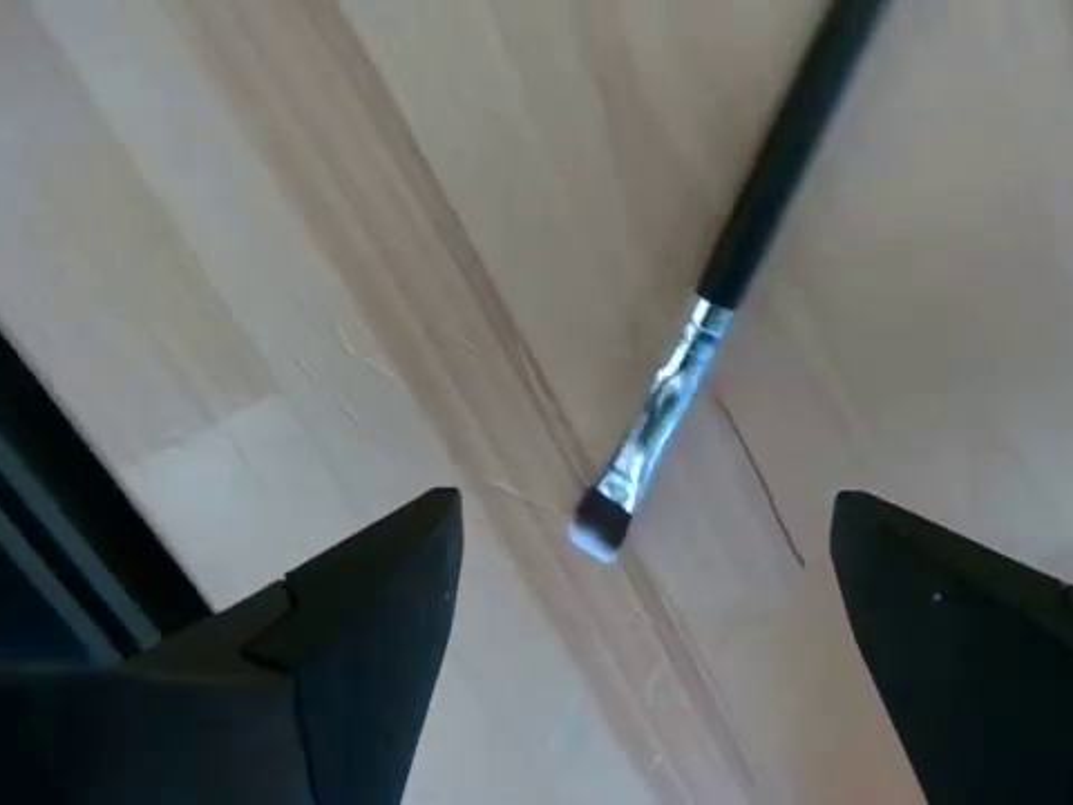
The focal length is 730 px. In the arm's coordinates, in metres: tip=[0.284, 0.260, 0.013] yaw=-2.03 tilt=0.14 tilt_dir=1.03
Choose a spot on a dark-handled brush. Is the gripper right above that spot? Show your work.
Dark-handled brush: at (613, 499)
Where the gripper would land: (664, 462)
Gap right in the image ~ -0.009 m
Gap up in the image ~ -0.008 m
Image right, in the arm's axes = (cos(yaw), sin(yaw)) = (cos(-2.03), sin(-2.03)) = (-0.443, -0.896)
Image up, in the arm's axes = (-sin(yaw), cos(yaw)) = (0.896, -0.443)
Move = gap right * image right + gap up * image up = -0.009 * (-0.443, -0.896) + (-0.008) * (0.896, -0.443) = (-0.003, 0.012) m
Target = tip + move = (0.284, 0.260) + (-0.003, 0.012) = (0.281, 0.272) m
Distance to move = sqrt((-0.003)**2 + 0.012**2) = 0.012 m
Lined up (within 0.02 m)? 0.012 < 0.02, so yes
